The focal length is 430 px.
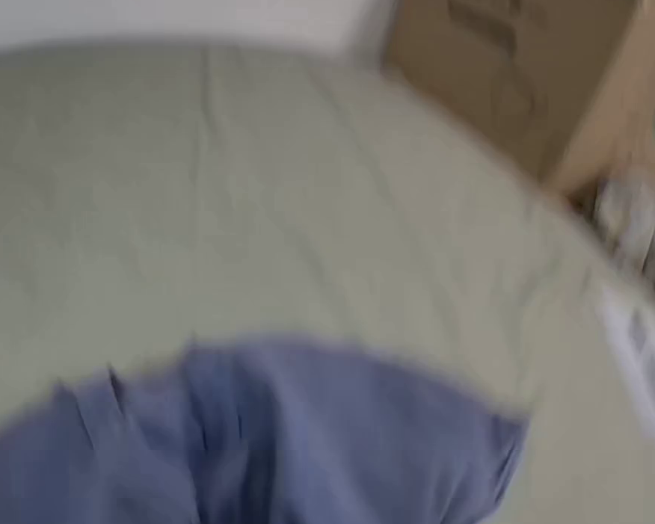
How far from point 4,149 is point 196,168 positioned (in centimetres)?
20.3

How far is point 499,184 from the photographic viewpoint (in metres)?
0.661

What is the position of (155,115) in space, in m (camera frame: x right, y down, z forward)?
(-0.191, -0.182, 0.462)

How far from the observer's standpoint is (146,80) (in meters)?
0.545

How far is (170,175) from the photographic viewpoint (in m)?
0.376

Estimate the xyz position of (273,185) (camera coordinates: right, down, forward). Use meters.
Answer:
(-0.050, -0.075, 0.411)

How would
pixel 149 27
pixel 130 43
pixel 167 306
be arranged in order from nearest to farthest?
pixel 167 306 → pixel 130 43 → pixel 149 27

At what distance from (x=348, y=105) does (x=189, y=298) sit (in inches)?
19.99

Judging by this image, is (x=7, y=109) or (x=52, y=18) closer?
(x=7, y=109)

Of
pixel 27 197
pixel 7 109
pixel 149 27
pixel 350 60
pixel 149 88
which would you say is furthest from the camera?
pixel 350 60

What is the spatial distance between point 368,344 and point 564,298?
1.052ft

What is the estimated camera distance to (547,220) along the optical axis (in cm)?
64.4

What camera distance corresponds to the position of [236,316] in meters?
0.278

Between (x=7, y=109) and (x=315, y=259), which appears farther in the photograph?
(x=7, y=109)

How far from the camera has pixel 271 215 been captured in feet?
1.225

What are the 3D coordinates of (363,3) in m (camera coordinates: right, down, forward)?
(0.126, -0.652, 0.973)

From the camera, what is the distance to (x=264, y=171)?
42.8cm

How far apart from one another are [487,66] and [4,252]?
902 millimetres

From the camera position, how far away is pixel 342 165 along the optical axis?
1.624 feet

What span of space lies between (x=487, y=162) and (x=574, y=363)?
0.424 meters

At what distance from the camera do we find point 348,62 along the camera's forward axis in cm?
93.9

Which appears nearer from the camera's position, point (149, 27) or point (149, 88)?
point (149, 88)

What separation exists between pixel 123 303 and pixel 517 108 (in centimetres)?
80.2
